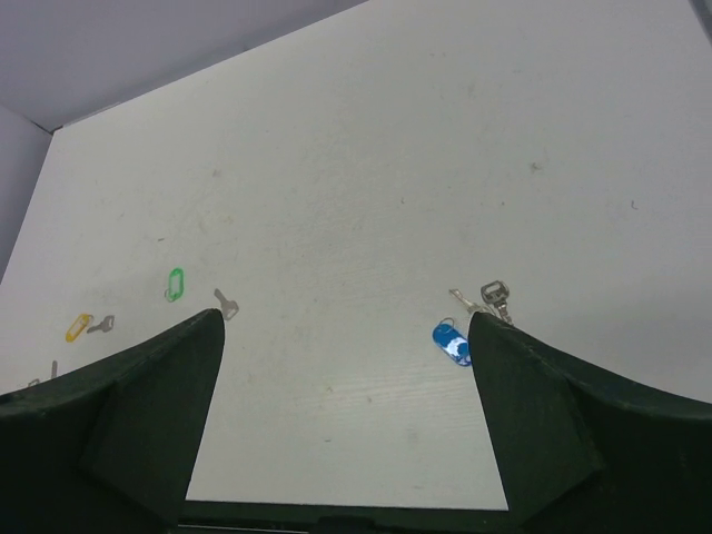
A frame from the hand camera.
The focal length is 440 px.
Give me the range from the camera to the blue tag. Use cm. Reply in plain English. The blue tag sits 41.3 cm from the camera.
